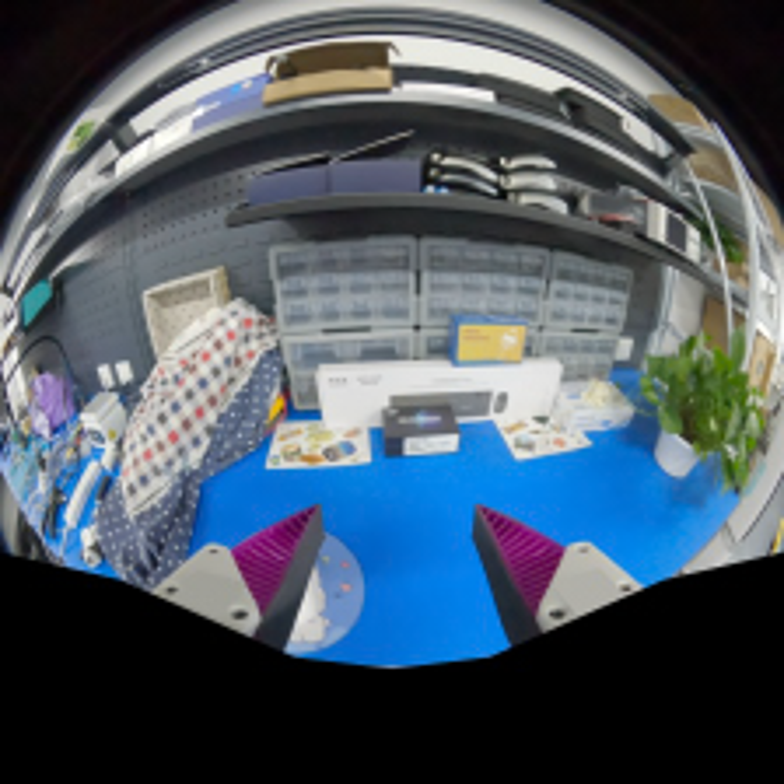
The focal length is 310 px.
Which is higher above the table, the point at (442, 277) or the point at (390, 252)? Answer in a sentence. It's the point at (390, 252).
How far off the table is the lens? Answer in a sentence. It's 41.4 cm up.
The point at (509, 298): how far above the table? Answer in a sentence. It's 26.6 cm up.
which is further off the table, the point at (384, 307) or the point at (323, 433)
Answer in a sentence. It's the point at (384, 307).
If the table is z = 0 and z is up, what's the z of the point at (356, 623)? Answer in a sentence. It's 0.0 cm up.
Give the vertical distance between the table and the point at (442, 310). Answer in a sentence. It's 23.6 cm up.
